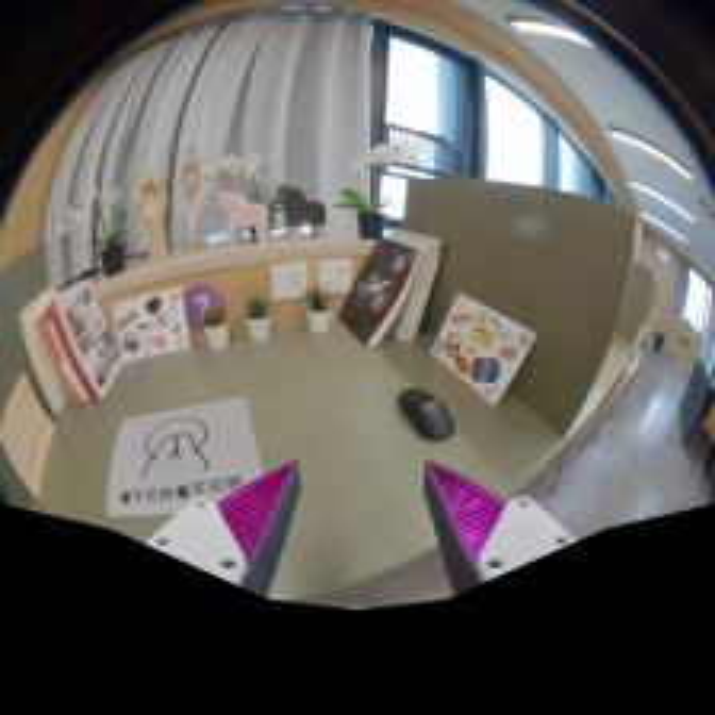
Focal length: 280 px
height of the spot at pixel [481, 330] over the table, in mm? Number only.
94
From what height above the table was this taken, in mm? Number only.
298
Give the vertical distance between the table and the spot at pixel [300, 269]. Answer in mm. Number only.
144
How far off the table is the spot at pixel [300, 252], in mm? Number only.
185
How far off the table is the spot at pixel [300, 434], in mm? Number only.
0
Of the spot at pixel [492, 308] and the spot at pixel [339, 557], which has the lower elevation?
spot at pixel [339, 557]
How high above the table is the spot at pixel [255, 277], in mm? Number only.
135
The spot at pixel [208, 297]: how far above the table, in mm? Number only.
107
